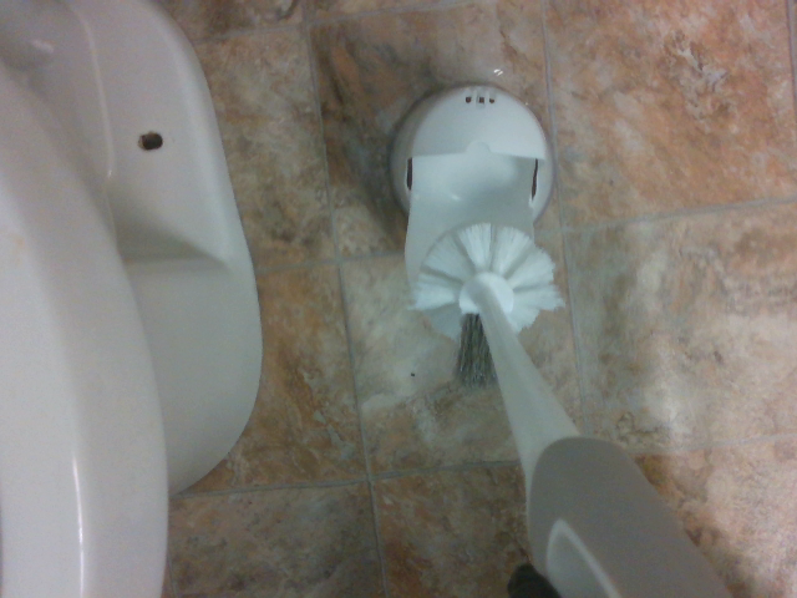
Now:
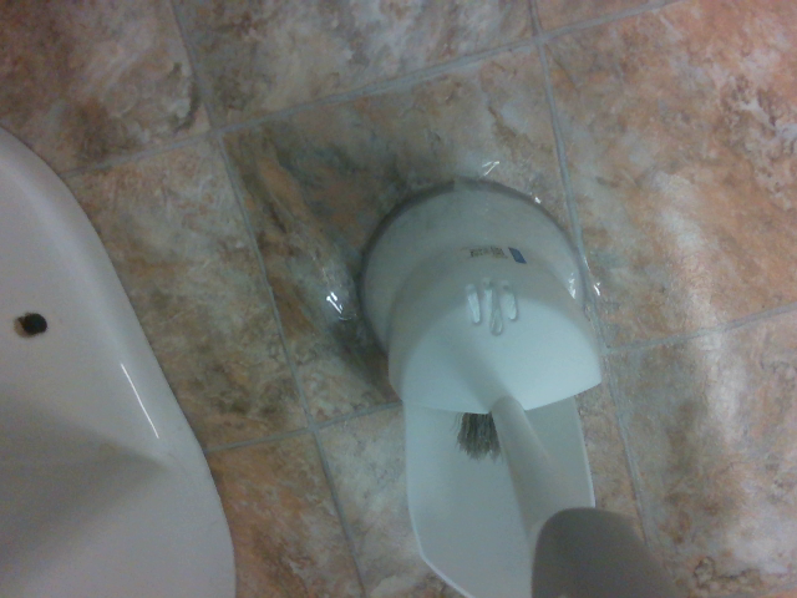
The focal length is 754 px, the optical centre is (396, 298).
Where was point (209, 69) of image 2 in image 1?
out of view
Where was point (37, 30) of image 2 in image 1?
out of view
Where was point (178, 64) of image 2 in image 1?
out of view
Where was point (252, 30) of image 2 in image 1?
out of view
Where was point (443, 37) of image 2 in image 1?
out of view
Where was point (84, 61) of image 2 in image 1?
out of view
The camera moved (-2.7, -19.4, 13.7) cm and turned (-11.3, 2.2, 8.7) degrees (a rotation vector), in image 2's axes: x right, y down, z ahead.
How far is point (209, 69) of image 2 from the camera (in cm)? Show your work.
Match in image 1: out of view, so can't triangulate
Estimated depth ~ 34.2 cm
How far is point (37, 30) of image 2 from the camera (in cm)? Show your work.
Match in image 1: out of view, so can't triangulate
Estimated depth ~ 34.1 cm
